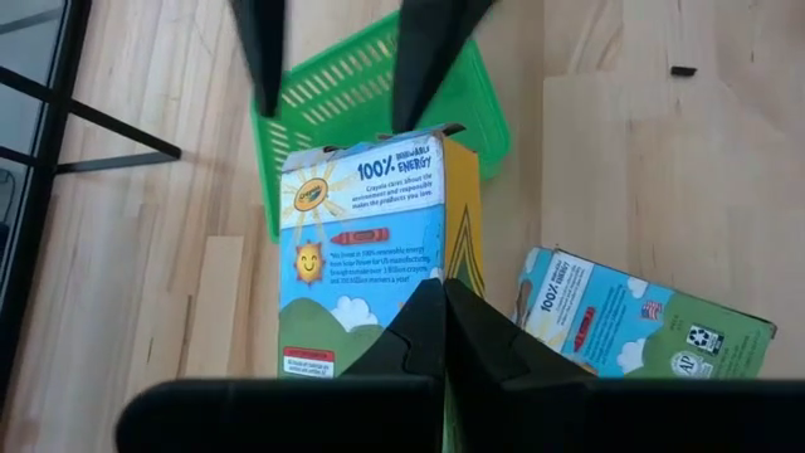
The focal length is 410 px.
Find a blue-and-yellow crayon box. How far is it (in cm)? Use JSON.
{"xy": [381, 199], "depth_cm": 12.0}
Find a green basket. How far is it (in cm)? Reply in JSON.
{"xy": [333, 111], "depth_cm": 30.7}
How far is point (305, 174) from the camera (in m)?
0.14
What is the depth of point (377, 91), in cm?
29.7
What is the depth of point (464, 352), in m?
0.08
